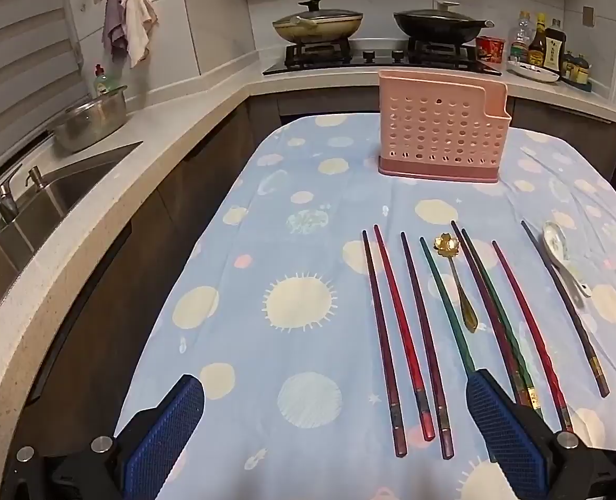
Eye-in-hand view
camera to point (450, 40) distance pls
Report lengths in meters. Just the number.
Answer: 0.859
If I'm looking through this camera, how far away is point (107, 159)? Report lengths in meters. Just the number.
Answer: 0.582
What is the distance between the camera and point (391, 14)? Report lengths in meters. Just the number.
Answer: 1.084
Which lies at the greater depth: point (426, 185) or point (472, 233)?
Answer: point (426, 185)
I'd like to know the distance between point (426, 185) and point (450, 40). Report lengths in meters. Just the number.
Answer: 0.841
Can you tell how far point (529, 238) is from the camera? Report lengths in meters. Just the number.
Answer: 0.320
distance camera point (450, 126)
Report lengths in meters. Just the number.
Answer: 0.377
